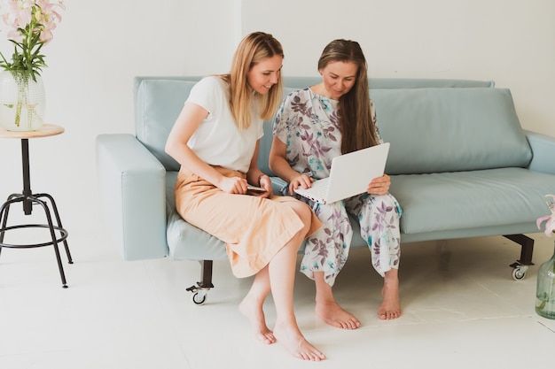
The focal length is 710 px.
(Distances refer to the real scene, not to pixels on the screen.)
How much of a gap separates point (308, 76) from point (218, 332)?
59.7 inches

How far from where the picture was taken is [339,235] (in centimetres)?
254

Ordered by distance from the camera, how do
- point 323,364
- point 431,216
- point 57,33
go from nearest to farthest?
point 323,364, point 431,216, point 57,33

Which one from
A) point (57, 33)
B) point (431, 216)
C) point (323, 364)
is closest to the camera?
point (323, 364)

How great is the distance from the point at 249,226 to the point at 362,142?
0.62 meters

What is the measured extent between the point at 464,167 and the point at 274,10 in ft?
3.80

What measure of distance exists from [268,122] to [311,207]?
0.60 m

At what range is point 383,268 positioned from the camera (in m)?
2.60

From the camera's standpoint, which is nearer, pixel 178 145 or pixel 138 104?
pixel 178 145

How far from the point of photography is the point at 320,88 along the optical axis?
2.74 meters

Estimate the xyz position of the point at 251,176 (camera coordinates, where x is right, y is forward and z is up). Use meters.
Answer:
(-0.10, 2.66, 0.03)

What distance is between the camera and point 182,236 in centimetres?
238

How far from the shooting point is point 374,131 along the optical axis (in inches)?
107

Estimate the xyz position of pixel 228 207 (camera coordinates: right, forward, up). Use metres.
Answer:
(-0.16, 2.37, -0.08)

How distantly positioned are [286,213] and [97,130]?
1434mm

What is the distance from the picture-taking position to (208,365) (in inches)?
86.6

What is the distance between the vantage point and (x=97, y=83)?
334 cm

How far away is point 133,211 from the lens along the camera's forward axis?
2.39 metres

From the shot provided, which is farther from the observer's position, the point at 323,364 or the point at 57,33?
the point at 57,33

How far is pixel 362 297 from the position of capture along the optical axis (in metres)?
2.78

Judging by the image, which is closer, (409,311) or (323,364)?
(323,364)

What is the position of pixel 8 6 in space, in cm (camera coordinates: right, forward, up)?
(-100, 264, 66)

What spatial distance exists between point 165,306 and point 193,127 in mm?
687
